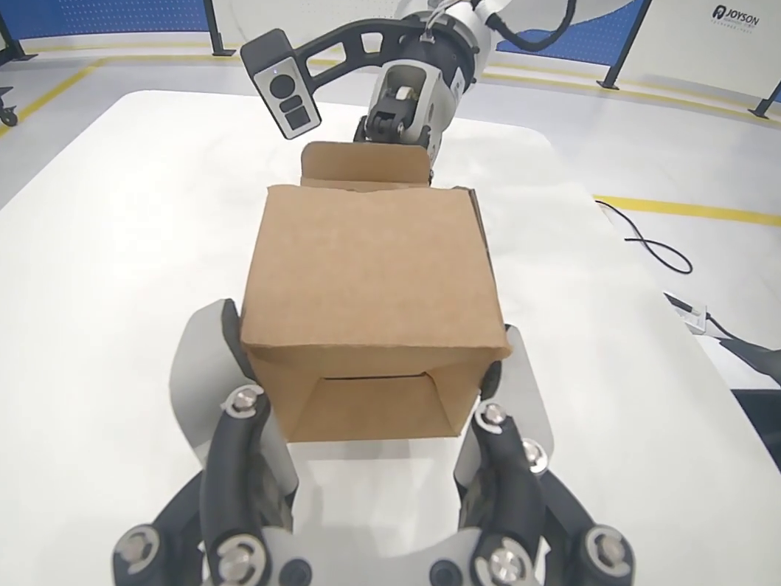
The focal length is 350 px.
Edge to edge, how wide is the carton?
roughly 0.076 meters
If I'm looking through this camera, how far away is the carton?
roughly 0.108 meters
